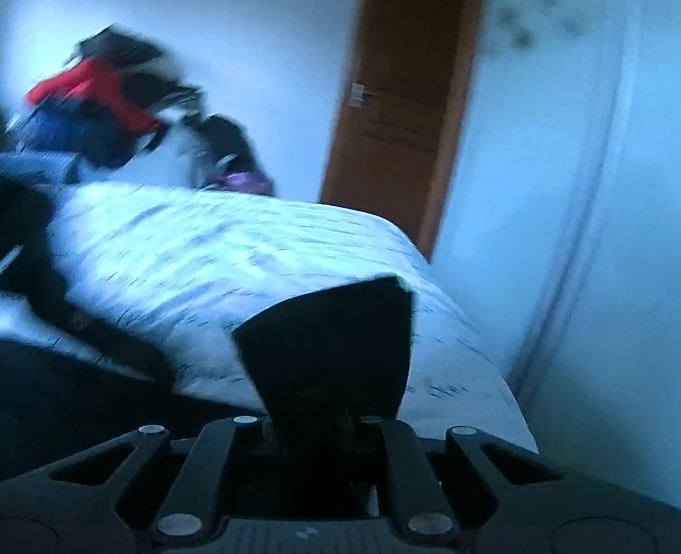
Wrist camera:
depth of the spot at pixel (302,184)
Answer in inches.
100.4 in from the camera.
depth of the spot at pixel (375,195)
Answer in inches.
It's 92.0 in away.
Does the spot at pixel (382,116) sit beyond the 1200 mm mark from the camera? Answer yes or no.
yes
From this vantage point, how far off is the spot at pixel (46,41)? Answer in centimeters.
Around 201.0 cm.
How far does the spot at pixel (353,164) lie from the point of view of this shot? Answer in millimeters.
Roughly 2277 mm.
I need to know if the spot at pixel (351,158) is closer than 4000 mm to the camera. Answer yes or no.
yes
